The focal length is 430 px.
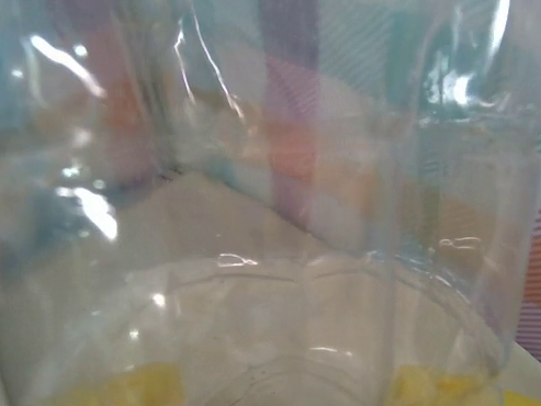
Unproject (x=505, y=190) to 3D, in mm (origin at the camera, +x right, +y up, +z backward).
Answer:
(225, 12, -408)

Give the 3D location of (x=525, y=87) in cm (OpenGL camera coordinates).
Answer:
(20.9, 9.5, -35.2)

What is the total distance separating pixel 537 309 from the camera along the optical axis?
457mm

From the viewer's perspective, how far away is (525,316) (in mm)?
472

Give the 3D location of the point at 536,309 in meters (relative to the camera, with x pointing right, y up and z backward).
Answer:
(0.291, -0.117, -0.458)

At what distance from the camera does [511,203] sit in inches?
16.19

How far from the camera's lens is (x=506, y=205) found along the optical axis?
415 millimetres

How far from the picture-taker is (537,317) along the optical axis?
462 mm

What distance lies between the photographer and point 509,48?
34.6cm

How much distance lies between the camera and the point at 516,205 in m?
0.41

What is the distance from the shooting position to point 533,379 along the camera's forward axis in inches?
7.47

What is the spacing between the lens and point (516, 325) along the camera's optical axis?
19.00 inches

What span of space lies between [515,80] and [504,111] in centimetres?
2.7
